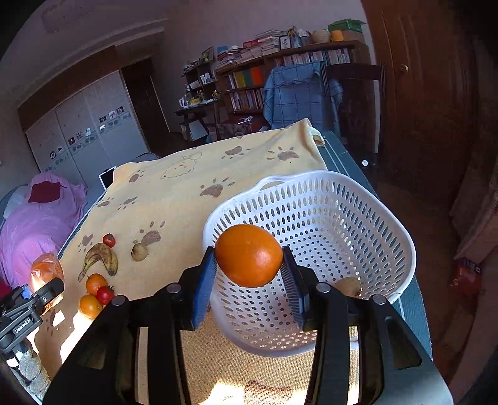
To make space for a caption beside the banana at [99, 252], away from the large orange at [249, 256], should the image be padded on the right or left edge?
left
To find the red tomato at [106, 294] in a copy of this photo rotated 180 degrees, should you look on the left or right?
right
